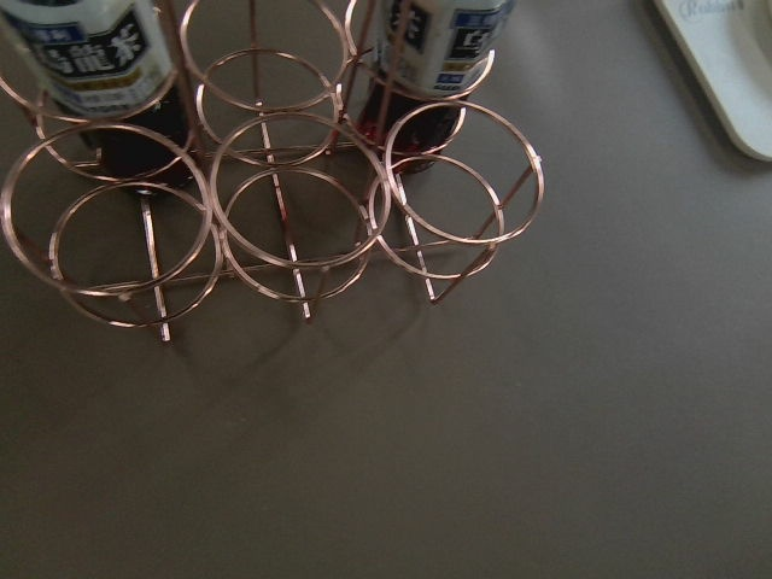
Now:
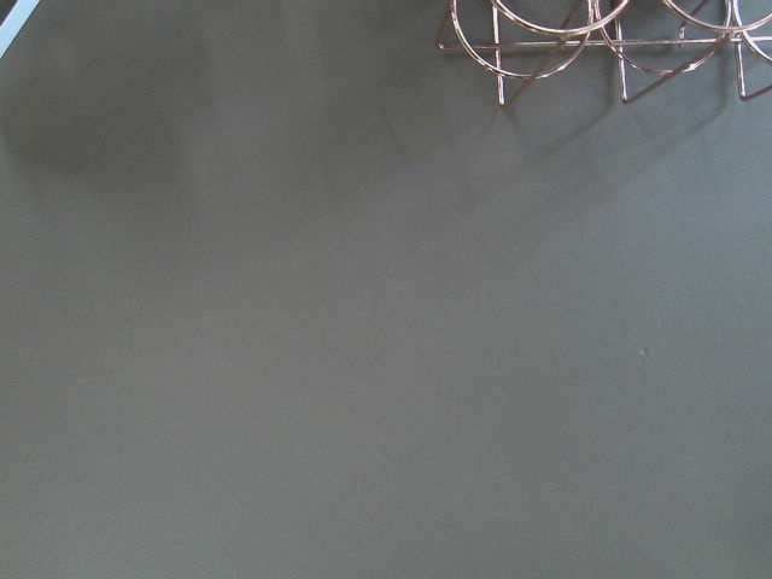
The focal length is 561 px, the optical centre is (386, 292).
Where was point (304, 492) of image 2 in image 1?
out of view
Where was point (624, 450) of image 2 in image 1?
out of view
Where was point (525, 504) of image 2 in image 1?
out of view
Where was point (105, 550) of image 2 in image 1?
out of view
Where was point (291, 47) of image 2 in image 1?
out of view
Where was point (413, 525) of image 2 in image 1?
out of view
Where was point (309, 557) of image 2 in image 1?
out of view
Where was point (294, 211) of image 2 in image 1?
out of view
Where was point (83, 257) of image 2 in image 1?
out of view
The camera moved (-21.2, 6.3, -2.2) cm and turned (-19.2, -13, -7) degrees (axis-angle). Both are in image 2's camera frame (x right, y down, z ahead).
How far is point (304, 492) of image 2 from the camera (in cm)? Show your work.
Same point in image 1: out of view, so can't triangulate
Estimated depth ≈ 38.5 cm
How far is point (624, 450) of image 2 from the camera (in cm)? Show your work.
Same point in image 1: out of view, so can't triangulate
Estimated depth ≈ 40.1 cm
